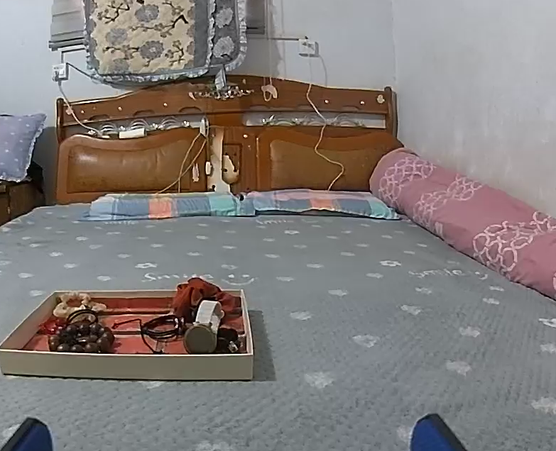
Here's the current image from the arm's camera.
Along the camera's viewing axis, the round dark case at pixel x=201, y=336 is 0.531 meters out.
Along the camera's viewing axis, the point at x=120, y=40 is 2.023 meters out.
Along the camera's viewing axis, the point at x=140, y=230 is 1.460 meters out.
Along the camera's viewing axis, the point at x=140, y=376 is 0.476 meters out.
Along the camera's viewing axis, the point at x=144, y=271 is 0.948 meters out.
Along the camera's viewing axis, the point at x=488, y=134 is 1.446 meters out.
